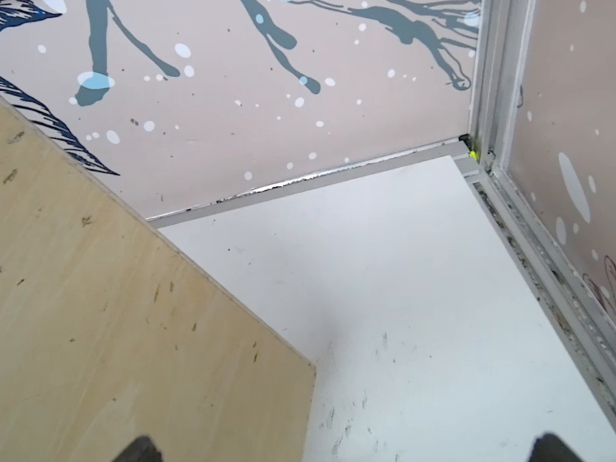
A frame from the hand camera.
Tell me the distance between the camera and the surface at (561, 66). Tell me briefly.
Roughly 37.3 cm from the viewpoint.
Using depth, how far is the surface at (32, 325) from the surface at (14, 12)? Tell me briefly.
Around 32.8 cm, point to point.
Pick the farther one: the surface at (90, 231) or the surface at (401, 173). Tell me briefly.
The surface at (401, 173) is further.
